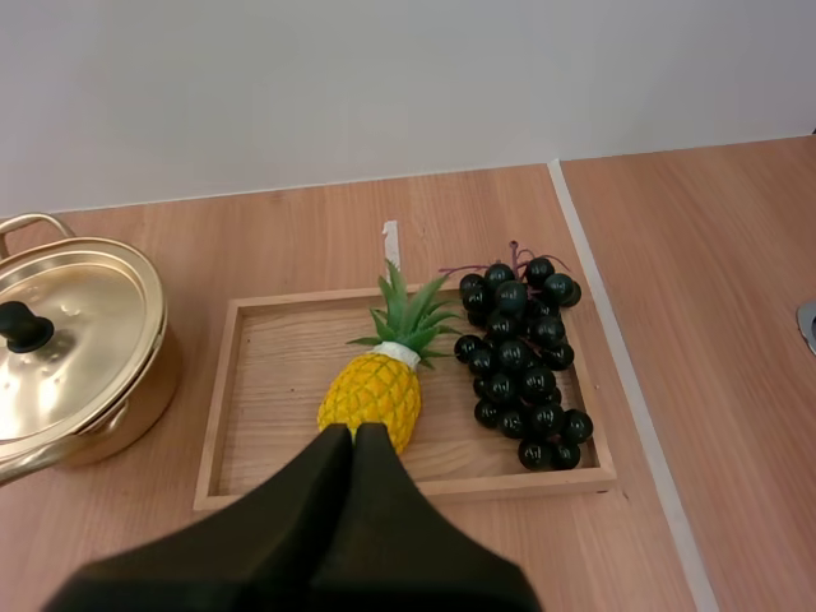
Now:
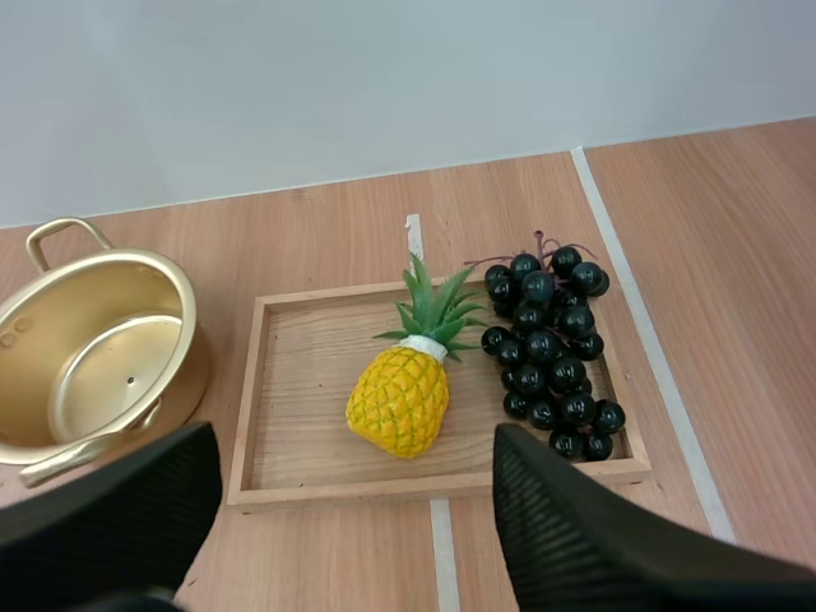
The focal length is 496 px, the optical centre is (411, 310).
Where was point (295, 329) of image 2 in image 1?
[268, 333]
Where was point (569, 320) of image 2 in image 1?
[540, 330]
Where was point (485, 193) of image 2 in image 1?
[462, 202]
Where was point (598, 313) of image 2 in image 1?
[569, 323]
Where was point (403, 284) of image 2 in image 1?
[378, 291]
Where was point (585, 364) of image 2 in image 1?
[556, 373]
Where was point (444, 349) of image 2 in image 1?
[417, 357]
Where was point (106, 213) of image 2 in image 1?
[76, 209]
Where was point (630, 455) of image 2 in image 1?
[597, 465]
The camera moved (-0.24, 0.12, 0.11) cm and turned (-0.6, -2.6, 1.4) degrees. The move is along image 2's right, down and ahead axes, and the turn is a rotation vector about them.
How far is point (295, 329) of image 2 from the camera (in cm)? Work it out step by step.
In image 1: (268, 333)
Lens distortion: small
With the camera's turn undone = (268, 333) rotated by (0.6, 2.6, -1.4) degrees = (293, 331)
Disparity in x = 293 - 295 = -2 px, too small to triangulate
Depth by eye ≈ 39.4 cm
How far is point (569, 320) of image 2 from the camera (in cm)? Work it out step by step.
In image 1: (540, 330)
Lens distortion: small
With the camera's turn undone = (540, 330) rotated by (0.6, 2.6, -1.4) degrees = (565, 322)
Disparity in x = 565 - 569 = -4 px, too small to triangulate
Depth by eye ≈ 31.1 cm
